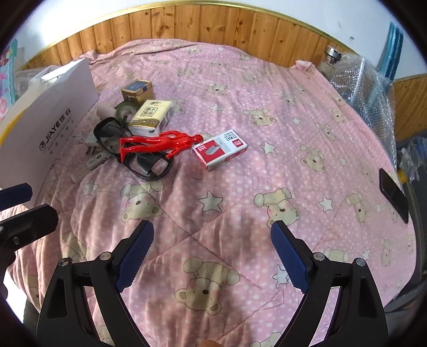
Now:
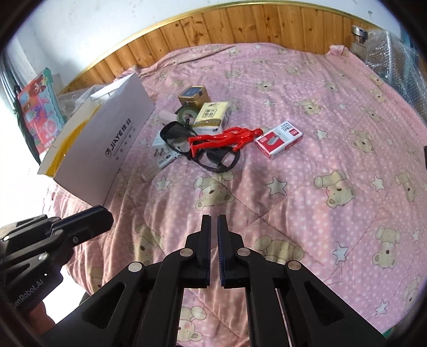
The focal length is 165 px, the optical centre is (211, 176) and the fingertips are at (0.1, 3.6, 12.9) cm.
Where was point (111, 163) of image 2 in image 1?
[44, 158]
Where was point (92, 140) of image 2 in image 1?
[30, 129]
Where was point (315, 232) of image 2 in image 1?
[253, 255]
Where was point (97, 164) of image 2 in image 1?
[31, 157]
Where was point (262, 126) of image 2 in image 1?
[203, 132]
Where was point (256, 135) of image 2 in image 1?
[194, 142]
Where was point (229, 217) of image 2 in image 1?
[156, 233]
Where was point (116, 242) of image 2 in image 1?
[46, 250]
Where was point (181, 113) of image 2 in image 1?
[120, 109]
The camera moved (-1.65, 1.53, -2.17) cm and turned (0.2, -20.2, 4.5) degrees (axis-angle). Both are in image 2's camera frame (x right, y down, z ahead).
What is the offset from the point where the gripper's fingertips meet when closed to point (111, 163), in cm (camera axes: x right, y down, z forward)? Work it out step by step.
In image 1: (44, 158)
Lens distortion: too large to triangulate
Estimated depth ≈ 29.0 cm
Right of the camera ≈ -20.3 cm
Down from the camera ≈ -2.7 cm
Offset = (right, down, depth) - fingertips = (-20.3, -2.7, 29.0) - (0.1, 3.6, 12.9) = (-20.4, -6.3, 16.1) cm
If I closed now, would that point be between the fingertips? no
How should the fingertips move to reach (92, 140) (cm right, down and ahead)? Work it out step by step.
In image 1: (30, 129)
Lens distortion: too large to triangulate
Estimated depth ≈ 24.0 cm
Right of the camera ≈ -21.7 cm
Down from the camera ≈ -6.7 cm
Offset = (right, down, depth) - fingertips = (-21.7, -6.7, 24.0) - (0.1, 3.6, 12.9) = (-21.8, -10.3, 11.1) cm
If I closed now, would that point be between the fingertips? no
